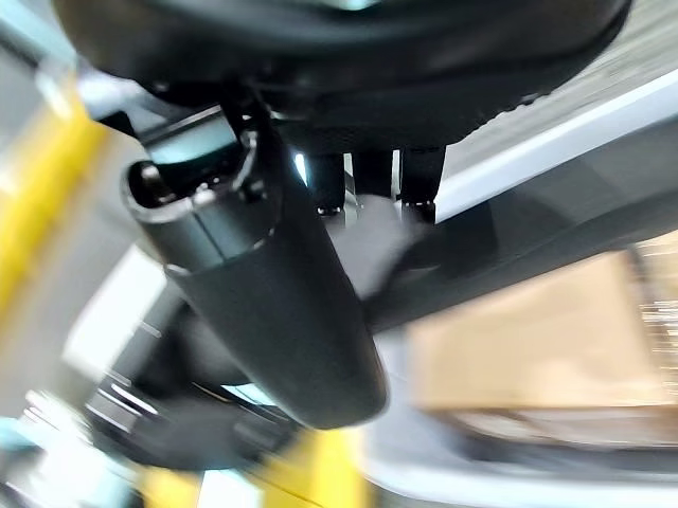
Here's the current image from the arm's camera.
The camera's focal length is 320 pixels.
closest to cam between the point at 251,330 and the point at 109,433?
point at 251,330
Give me the depth of the point at 416,309. [mm] Leave out the unit.
97
Which is closer to where the photo was taken from, the point at 400,272 or the point at 243,451?
point at 400,272
What's the z-distance of the point at 304,376 from the camera? [mm] Leave out the unit.
75
distance from camera to the point at 277,286? [mm] Leave out the unit.
60
